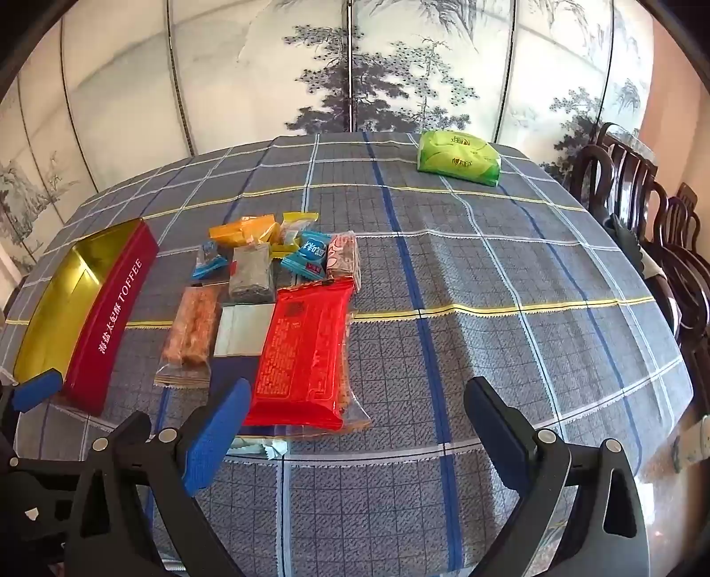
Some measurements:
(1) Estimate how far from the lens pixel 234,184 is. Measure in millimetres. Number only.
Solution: 386
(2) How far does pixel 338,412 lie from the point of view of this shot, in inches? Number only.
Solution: 5.4
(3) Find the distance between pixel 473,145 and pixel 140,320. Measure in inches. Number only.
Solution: 20.6
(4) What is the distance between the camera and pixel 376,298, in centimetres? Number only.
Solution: 23.5
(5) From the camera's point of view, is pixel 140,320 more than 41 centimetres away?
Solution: Nope.
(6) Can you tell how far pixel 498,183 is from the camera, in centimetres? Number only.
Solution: 39.2
